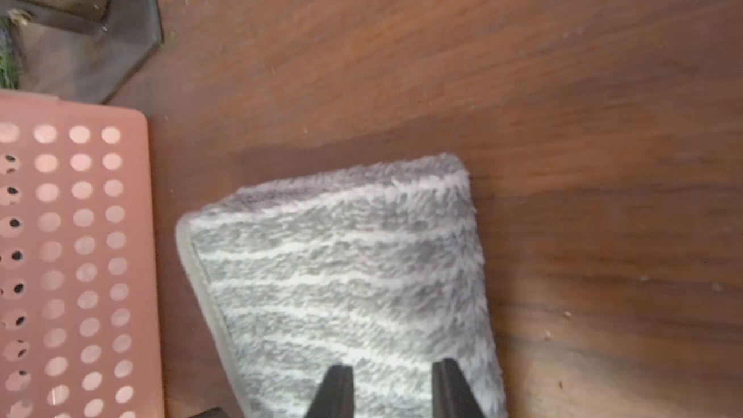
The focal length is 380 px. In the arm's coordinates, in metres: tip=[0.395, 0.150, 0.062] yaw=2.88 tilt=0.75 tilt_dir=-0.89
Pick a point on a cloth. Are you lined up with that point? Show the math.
Cloth: pixel (349, 282)
Where the gripper would land if it went straight down: (418, 349)
Offset right in the image ≈ -0.024 m
Offset up in the image ≈ 0.014 m
Image right, in the arm's axes = (cos(yaw), sin(yaw)) = (cos(2.88), sin(2.88)) = (-0.966, 0.259)
Image up, in the arm's axes = (-sin(yaw), cos(yaw)) = (-0.259, -0.966)
Move = offset right * image right + offset up * image up = -0.024 * (-0.966, 0.259) + 0.014 * (-0.259, -0.966) = (0.020, -0.020) m
Goal = tip + move = (0.395, 0.150) + (0.020, -0.020) = (0.415, 0.130) m
Distance to move = sqrt(0.020^2 + (-0.020)^2) = 0.028 m
Lined up (within 0.02 m)? 0.028 >= 0.02, so no
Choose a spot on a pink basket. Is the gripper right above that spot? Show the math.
Pink basket: pixel (53, 282)
Where the gripper would land if it went straight down: (418, 349)
Offset right in the image ≈ -0.204 m
Offset up in the image ≈ -0.015 m, after correcting for the viewing angle (in raw pixels, the point is above the landing spot)
Image right, in the arm's axes = (cos(yaw), sin(yaw)) = (cos(2.88), sin(2.88)) = (-0.966, 0.259)
Image up, in the arm's axes = (-sin(yaw), cos(yaw)) = (-0.259, -0.966)
Move = offset right * image right + offset up * image up = -0.204 * (-0.966, 0.259) + (-0.015) * (-0.259, -0.966) = (0.201, -0.038) m
Goal = tip + move = (0.395, 0.150) + (0.201, -0.038) = (0.596, 0.112) m
Distance to move = sqrt(0.201^2 + (-0.038)^2) = 0.205 m
Lined up (within 0.02 m)? 0.205 >= 0.02, so no
